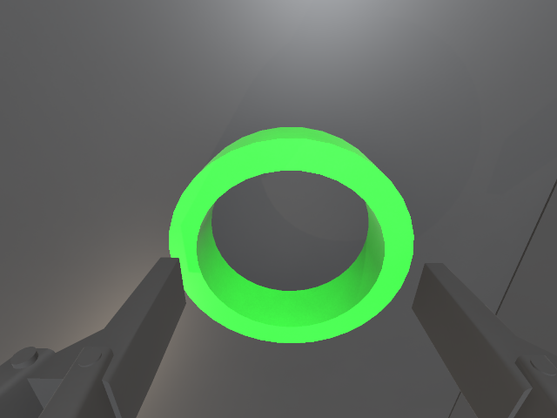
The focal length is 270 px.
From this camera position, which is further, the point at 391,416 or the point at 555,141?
the point at 391,416

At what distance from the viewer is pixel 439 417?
0.195m

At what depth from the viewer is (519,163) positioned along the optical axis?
0.115m

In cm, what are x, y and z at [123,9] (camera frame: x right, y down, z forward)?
(-5.5, -7.1, 9.6)

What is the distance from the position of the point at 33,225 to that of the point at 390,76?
178 mm

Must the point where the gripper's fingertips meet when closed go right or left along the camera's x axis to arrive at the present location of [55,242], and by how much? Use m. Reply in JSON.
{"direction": "left", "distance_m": 0.124}

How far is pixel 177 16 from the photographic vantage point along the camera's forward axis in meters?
0.097

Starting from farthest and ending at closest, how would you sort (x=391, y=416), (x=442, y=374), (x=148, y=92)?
(x=391, y=416), (x=442, y=374), (x=148, y=92)

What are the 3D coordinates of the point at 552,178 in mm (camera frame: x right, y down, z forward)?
(118, -13, 117)

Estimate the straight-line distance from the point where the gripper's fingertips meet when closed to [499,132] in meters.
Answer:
0.101

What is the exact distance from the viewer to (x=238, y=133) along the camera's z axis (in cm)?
11.4

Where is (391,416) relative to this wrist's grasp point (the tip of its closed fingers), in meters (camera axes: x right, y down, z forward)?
(0.072, 0.119, 0.087)

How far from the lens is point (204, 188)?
0.099 meters

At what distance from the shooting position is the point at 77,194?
12.8 cm

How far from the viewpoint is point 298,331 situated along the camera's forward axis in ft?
0.421

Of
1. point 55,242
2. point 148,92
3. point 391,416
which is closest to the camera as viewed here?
point 148,92

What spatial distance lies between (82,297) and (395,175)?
0.180 m

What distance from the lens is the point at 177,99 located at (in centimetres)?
10.9

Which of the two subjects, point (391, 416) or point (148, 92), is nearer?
point (148, 92)

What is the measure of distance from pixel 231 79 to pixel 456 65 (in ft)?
0.276

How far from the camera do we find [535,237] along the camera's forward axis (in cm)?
12.9

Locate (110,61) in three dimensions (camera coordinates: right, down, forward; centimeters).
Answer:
(-6.4, -5.6, 10.4)

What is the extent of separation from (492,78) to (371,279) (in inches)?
3.55

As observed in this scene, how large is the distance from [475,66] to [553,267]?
110 mm

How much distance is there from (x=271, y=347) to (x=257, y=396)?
0.051 meters

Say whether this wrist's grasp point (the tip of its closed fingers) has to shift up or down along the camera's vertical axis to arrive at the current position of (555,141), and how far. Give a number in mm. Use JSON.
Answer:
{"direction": "up", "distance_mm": 58}

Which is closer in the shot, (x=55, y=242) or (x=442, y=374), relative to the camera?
(x=55, y=242)
